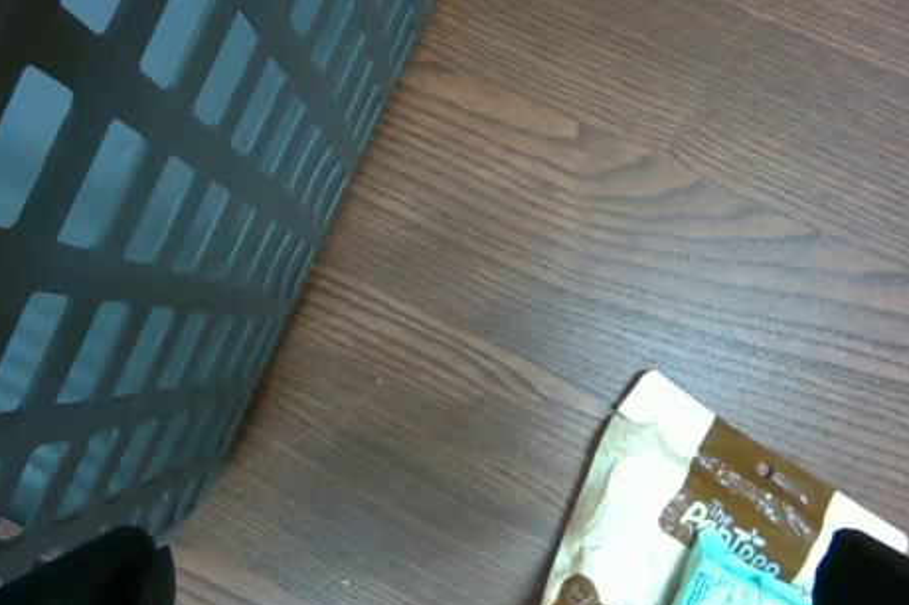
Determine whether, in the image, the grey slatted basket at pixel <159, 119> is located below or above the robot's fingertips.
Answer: Above
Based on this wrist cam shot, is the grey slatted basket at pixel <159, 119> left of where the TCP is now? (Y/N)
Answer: Y
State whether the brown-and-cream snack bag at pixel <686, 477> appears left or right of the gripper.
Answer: Right
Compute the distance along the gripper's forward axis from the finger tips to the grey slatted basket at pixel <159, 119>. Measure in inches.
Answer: 3.0 inches
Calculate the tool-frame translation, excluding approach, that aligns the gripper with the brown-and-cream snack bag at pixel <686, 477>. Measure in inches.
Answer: 4.1 inches to the right and 4.8 inches down
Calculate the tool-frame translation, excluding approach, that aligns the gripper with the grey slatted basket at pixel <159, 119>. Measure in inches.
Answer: 2.7 inches to the left and 2.1 inches up
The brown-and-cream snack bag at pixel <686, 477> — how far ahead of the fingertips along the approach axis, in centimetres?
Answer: 17.8 centimetres
